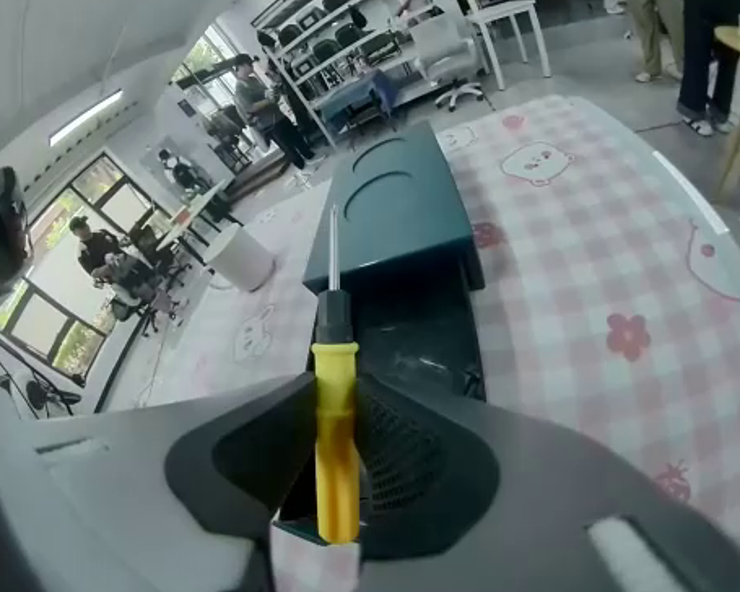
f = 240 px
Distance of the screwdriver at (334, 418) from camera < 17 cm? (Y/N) Y
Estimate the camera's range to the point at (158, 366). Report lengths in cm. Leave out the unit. 236.0
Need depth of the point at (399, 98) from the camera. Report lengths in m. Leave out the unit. 2.309
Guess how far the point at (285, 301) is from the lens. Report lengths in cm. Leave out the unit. 33.2
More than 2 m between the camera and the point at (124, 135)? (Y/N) Y
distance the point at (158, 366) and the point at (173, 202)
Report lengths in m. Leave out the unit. 3.524
